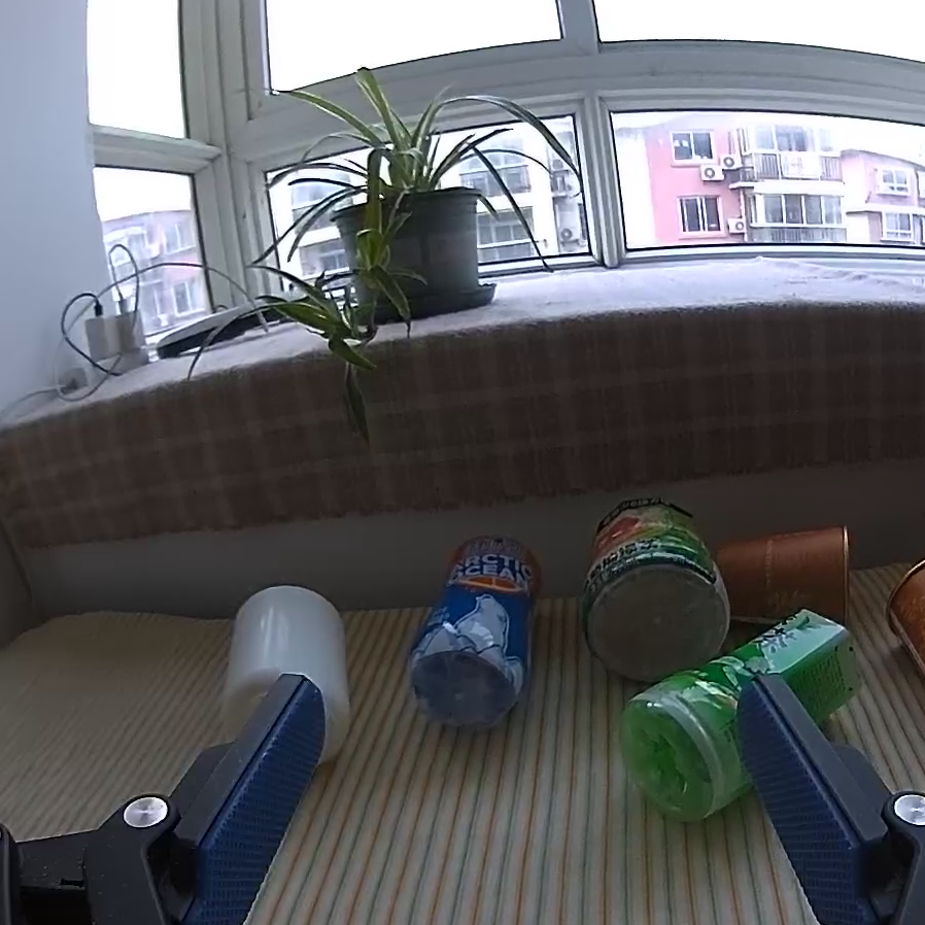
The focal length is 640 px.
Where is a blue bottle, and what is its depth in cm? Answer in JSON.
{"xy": [477, 647], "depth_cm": 31.2}
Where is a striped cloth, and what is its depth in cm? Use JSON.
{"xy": [503, 910], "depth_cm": 23.0}
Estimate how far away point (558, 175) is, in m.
1.057
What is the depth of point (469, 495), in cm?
47.0
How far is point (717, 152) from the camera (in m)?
1.031
